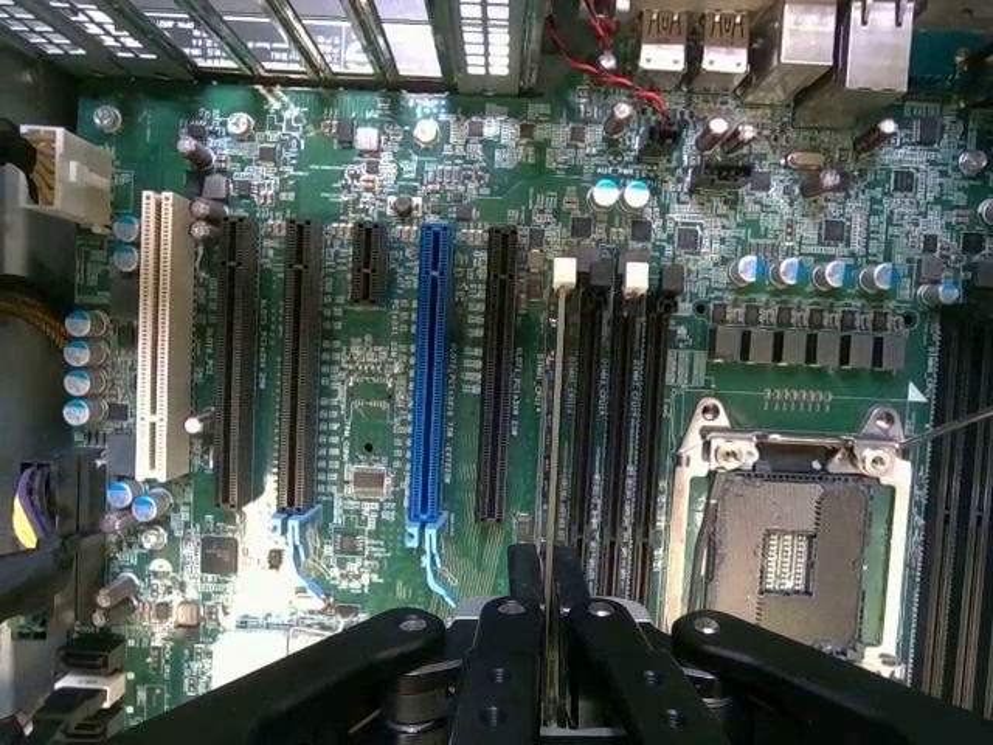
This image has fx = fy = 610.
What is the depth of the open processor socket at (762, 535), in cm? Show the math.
True size ~ 7.7 cm
Edge pixels: (669, 531), (906, 542)
Size in pixels = sqrt((906 - 669)**2 + (542 - 531)**2) = 237 px
Distance from the camera = focal length * true size / size in pixels = 610 * 7.7 / 237 = 19.8 cm
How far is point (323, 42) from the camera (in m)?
0.167
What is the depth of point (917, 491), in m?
0.193
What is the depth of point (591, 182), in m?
0.190
